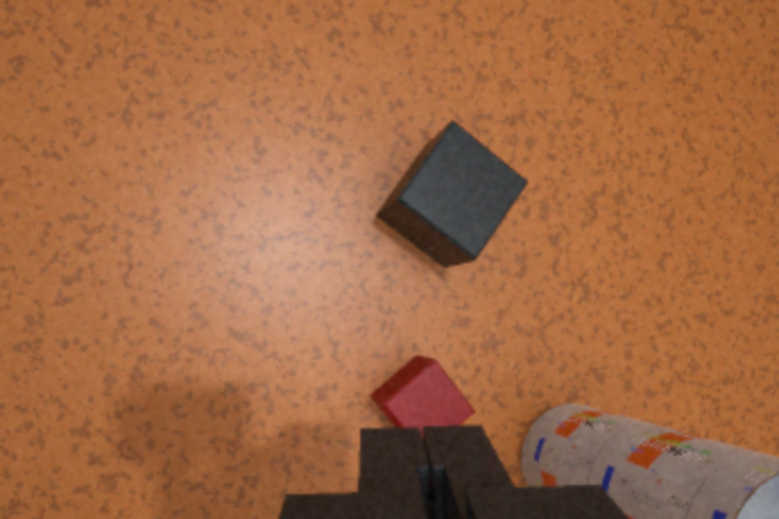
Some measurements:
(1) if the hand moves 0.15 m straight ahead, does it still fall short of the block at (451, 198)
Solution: no
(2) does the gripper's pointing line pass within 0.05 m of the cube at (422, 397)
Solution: yes
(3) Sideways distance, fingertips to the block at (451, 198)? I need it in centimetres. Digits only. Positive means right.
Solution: +2.2
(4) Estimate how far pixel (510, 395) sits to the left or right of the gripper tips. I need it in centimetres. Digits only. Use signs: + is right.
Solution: +5.8
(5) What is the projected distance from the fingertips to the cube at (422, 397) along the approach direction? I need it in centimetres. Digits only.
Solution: 11.6
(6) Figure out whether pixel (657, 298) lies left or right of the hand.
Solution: right
